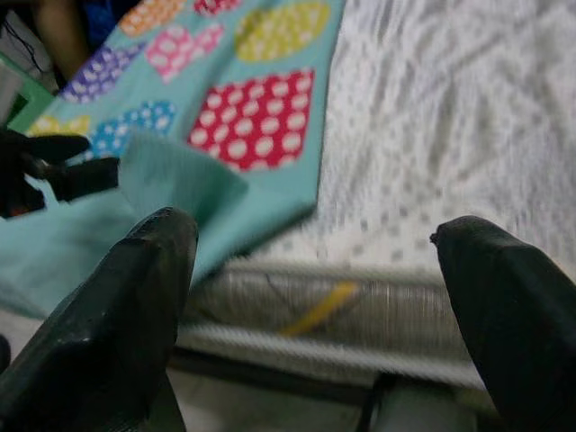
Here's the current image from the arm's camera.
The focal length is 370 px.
Prompt: please estimate depth for the spot at (418, 361)
(in inches)
Response: Around 8.1 inches.

Prompt: Out of the spot at (522, 13) and the spot at (358, 202), which is closer in?
Response: the spot at (358, 202)

Prompt: Which is the closer of the two, the spot at (212, 145) or the spot at (13, 189)?
Response: The spot at (13, 189), it seems.

